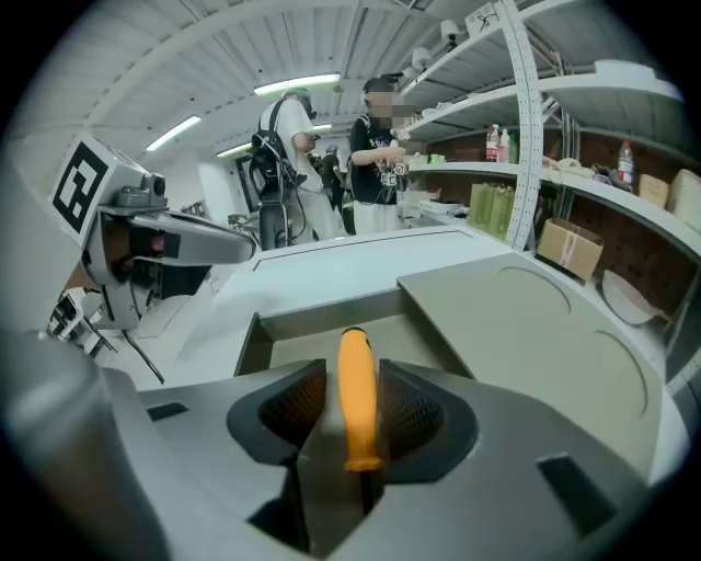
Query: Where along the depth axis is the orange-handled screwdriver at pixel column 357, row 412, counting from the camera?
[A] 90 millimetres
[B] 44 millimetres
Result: [A] 90 millimetres
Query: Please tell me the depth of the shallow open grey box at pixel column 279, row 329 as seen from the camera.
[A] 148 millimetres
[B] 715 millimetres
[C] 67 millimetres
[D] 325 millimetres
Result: [A] 148 millimetres
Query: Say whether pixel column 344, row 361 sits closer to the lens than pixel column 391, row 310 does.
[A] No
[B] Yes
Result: [B] Yes
